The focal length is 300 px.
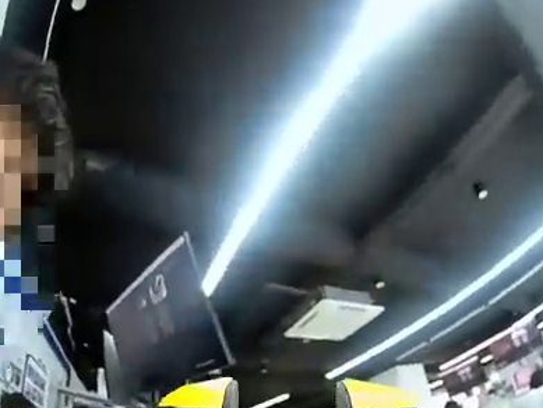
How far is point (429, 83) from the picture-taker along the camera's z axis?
1.781m

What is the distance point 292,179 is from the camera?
2.221 meters

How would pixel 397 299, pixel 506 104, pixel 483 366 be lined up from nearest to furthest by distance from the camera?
pixel 506 104 < pixel 483 366 < pixel 397 299

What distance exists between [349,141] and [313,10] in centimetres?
96.7

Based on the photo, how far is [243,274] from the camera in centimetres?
280.1

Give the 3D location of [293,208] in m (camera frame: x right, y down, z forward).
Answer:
(0.180, 0.039, 2.386)

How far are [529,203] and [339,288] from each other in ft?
8.202

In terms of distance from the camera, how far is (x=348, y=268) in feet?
9.378

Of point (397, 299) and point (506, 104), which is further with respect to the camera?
point (397, 299)

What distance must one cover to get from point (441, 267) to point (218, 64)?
3045mm

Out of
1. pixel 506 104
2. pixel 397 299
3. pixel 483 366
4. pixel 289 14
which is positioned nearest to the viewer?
pixel 289 14

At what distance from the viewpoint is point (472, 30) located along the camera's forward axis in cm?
150.7

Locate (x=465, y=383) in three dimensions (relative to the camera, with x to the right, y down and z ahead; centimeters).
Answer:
(216.2, 189.8, 230.7)

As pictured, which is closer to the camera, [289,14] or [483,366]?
[289,14]

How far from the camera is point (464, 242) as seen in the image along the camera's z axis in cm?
274.9

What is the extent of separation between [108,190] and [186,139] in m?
0.808

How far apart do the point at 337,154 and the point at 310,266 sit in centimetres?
119.1

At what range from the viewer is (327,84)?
4.919 ft

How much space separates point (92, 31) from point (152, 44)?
47.1cm

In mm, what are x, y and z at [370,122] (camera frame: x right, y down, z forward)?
(686, -594, 1966)

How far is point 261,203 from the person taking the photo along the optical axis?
202.8cm

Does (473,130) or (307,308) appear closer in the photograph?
(473,130)

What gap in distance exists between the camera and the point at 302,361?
4023 millimetres
